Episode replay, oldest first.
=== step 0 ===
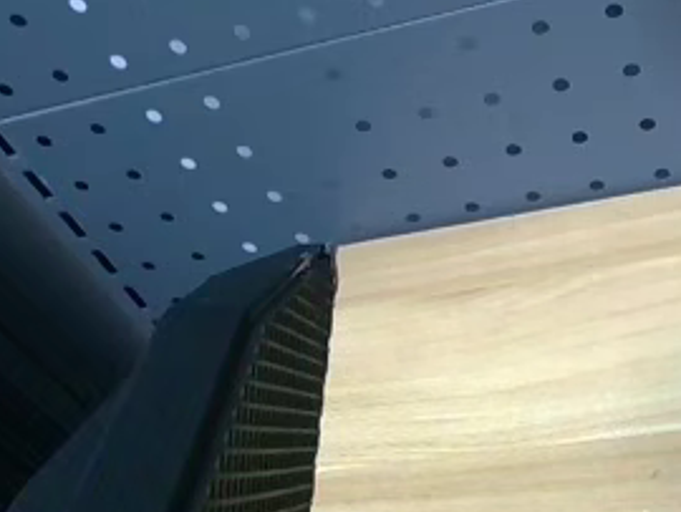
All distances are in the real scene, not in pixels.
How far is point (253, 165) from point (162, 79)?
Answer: 5.2 centimetres
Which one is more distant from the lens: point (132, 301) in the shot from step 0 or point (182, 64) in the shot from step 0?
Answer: Point (132, 301) in the shot from step 0
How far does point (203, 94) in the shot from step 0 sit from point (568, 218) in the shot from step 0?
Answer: 14.8 centimetres
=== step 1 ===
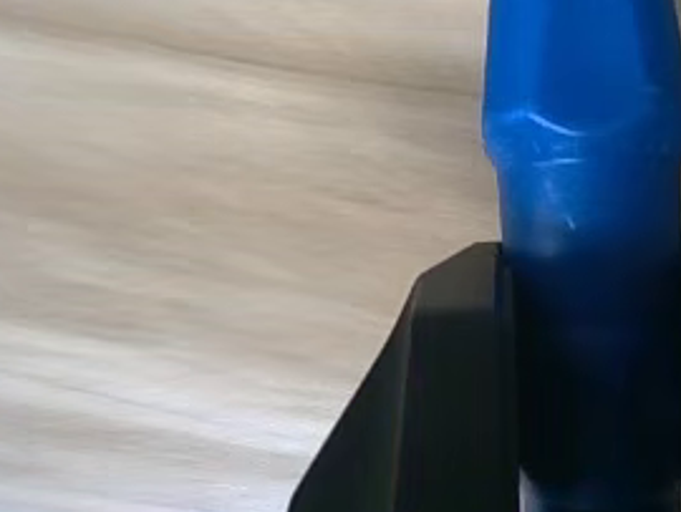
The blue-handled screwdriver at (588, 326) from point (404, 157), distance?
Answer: 4.9 centimetres
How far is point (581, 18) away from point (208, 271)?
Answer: 6.7 centimetres
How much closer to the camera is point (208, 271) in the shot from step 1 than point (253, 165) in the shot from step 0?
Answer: 28.5 centimetres
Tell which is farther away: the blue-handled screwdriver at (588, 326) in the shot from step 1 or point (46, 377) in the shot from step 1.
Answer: Point (46, 377) in the shot from step 1
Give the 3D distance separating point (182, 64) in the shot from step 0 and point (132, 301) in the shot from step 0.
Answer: 17.4 centimetres
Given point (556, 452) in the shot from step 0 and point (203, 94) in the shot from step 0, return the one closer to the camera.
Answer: Point (556, 452) in the shot from step 0
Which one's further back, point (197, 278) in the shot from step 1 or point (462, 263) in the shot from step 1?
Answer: Point (197, 278) in the shot from step 1
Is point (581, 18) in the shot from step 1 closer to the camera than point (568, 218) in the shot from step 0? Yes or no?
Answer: Yes
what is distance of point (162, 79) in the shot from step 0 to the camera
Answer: 39.1 centimetres
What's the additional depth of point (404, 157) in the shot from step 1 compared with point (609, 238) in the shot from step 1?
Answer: 4.5 centimetres
